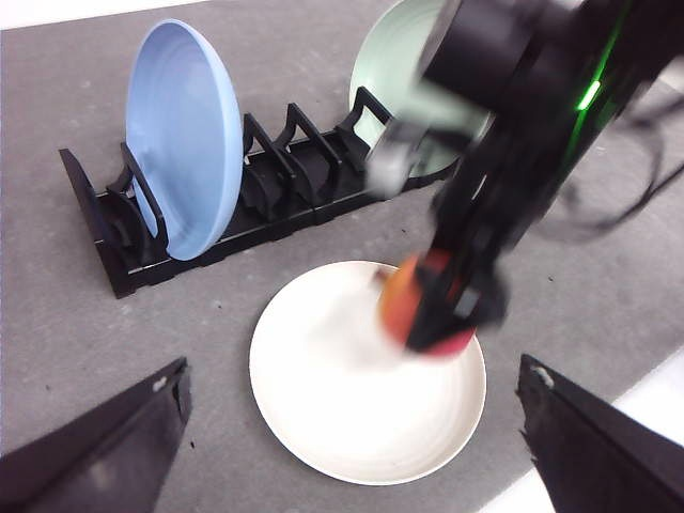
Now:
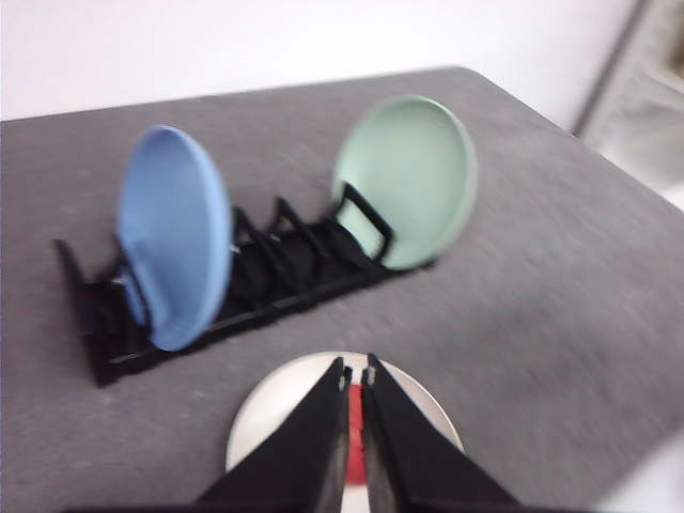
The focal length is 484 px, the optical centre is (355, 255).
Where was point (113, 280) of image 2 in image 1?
[123, 192]
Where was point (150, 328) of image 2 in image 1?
[164, 238]
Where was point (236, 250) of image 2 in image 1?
[247, 161]
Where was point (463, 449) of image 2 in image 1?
[481, 352]
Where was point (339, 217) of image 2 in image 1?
[354, 127]
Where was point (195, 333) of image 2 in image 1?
[210, 242]
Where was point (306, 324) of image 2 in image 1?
[321, 235]
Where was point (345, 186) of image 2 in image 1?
[360, 91]
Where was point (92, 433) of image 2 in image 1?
[115, 340]
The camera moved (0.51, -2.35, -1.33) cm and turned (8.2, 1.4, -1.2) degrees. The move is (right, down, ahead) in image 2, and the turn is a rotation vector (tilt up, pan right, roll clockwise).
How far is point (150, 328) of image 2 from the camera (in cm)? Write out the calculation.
In image 1: (164, 238)
Lens distortion: small
With the camera's turn undone = (164, 238) rotated by (-8.2, -1.4, 1.2) degrees = (149, 303)
Disparity in y = 303 − 328 = -25 px
Pixels from centre = 303 − 255 = 48 px
Depth = (focal length × move down − pixels from centre × move ahead) / disparity = (484 × (-2.35) − 48 × (-1.33)) / (-25) = (-1137.4 − (-63.84)) / (-25) = -1073.56 / (-25) = 42.9 cm
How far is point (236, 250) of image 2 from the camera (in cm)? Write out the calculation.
In image 1: (247, 161)
Lens distortion: small
With the camera's turn undone = (247, 161) rotated by (-8.2, -1.4, 1.2) degrees = (238, 229)
Disparity in y = 229 − 250 = -21 px
Pixels from centre = 229 − 255 = -26 px
Depth = (focal length × move down − pixels from centre × move ahead) / disparity = (484 × (-2.35) − (-26) × (-1.33)) / (-21) = (-1137.4 − 34.58) / (-21) = -1171.98 / (-21) = 55.8 cm
